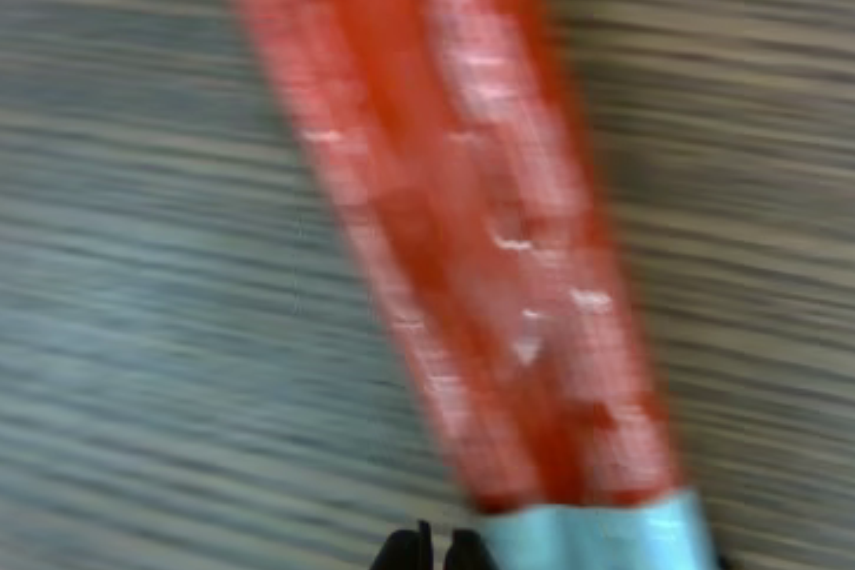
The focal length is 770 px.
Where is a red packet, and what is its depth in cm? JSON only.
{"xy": [467, 217], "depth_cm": 8.4}
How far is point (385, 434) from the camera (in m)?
0.105
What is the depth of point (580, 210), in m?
0.081
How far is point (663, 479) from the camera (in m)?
0.092
